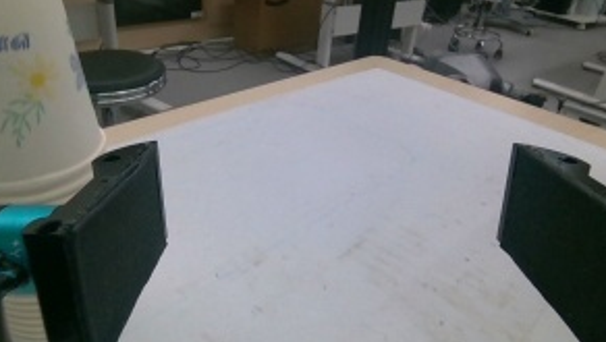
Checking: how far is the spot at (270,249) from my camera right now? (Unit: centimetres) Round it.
32
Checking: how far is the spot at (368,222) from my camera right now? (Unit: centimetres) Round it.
36
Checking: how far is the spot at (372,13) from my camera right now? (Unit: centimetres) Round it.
143
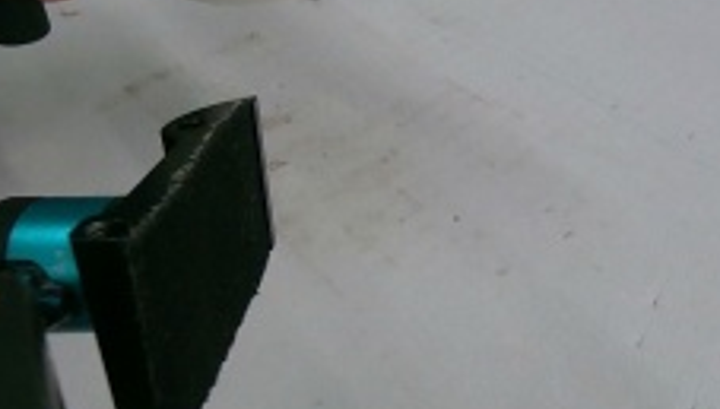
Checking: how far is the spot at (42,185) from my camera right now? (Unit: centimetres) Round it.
31
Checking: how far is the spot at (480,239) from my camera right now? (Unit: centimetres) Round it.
26
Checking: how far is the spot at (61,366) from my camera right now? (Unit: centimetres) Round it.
24
